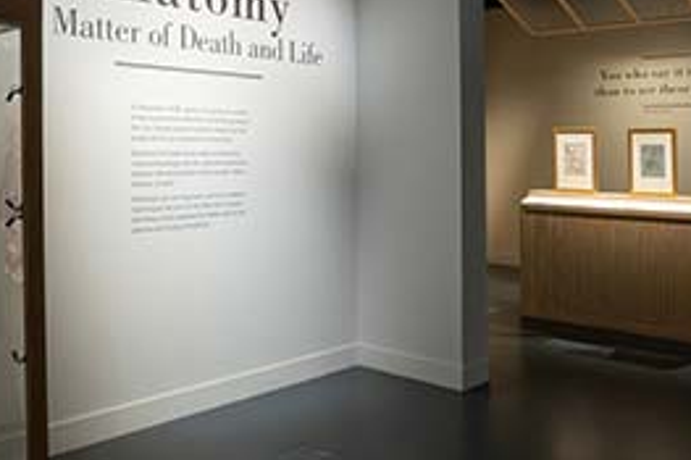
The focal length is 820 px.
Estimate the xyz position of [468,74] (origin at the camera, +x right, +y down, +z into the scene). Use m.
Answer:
(0.79, -0.99, 5.18)

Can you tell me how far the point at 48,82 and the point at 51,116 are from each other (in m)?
0.17

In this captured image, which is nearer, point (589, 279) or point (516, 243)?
point (589, 279)

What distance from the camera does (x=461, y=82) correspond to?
512 centimetres

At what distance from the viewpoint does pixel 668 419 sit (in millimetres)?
4692

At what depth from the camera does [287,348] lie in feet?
17.7

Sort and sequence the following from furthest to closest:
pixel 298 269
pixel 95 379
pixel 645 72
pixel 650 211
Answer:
pixel 645 72 → pixel 650 211 → pixel 298 269 → pixel 95 379

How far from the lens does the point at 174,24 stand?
15.1 feet

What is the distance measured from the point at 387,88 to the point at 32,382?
3260 mm

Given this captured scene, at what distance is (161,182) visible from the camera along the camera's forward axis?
180 inches

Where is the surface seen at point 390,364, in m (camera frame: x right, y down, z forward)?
(0.32, 0.92, 5.66)

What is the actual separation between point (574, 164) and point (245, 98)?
12.2 feet

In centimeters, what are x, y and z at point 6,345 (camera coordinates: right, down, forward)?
(-126, 43, 314)

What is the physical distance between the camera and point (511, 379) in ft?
18.2

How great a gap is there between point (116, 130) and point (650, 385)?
12.2 feet

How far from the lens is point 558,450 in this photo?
13.8ft

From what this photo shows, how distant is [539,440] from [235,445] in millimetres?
1603

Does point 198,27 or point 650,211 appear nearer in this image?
point 198,27

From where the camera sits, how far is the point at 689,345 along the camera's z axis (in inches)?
251

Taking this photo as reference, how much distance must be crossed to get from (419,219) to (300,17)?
153cm

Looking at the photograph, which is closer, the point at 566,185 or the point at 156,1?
the point at 156,1

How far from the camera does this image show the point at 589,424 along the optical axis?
182 inches

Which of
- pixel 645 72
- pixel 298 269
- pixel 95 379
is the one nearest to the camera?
pixel 95 379
